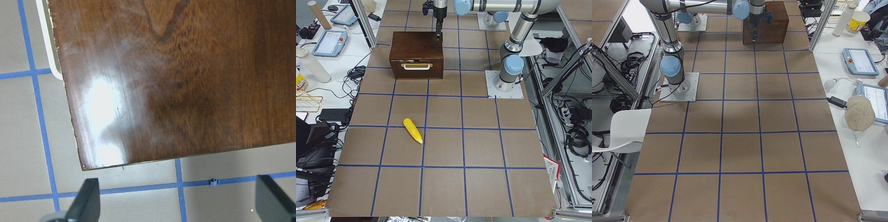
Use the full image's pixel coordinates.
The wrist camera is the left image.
TCP approach distance the pale handle at (x=41, y=18) ... 148 millimetres.
end effector line-up move for the pale handle at (x=41, y=18) ... Left: 145 millimetres, up: 124 millimetres.
